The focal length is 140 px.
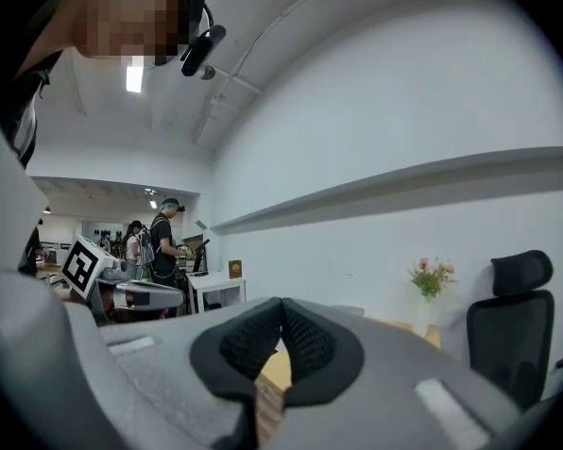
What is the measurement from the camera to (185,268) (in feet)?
8.199

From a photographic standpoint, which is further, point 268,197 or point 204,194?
point 204,194

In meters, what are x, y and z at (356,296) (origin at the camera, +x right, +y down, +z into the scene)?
(0.468, 0.446, 0.768)

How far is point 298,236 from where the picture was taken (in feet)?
3.780

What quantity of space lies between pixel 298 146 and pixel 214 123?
214.0 cm

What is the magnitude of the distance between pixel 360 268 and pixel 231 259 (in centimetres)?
178.1

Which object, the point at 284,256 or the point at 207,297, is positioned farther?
the point at 207,297

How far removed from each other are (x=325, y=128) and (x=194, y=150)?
9.521ft

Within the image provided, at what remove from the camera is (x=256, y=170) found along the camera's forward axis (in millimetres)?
1439

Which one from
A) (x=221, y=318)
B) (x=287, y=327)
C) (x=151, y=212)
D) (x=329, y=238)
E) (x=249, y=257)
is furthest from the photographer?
(x=151, y=212)

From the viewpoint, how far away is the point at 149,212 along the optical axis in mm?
4131

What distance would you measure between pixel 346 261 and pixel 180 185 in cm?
298.0

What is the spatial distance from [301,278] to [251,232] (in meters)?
0.862

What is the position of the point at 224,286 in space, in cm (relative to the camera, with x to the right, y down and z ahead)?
(-68.5, 73.5, 155.4)

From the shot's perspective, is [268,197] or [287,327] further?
[268,197]

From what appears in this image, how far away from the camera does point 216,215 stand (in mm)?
2275

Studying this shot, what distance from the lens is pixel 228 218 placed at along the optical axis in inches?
73.80

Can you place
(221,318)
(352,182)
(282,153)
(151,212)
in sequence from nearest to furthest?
(221,318) < (352,182) < (282,153) < (151,212)

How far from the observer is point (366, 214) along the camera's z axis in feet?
2.581

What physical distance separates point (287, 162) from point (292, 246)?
2.295 feet

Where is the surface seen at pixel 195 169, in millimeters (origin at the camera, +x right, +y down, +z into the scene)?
(-1776, -1154, 2561)

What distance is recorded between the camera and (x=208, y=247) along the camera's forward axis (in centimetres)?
248.9

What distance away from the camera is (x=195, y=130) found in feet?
7.779
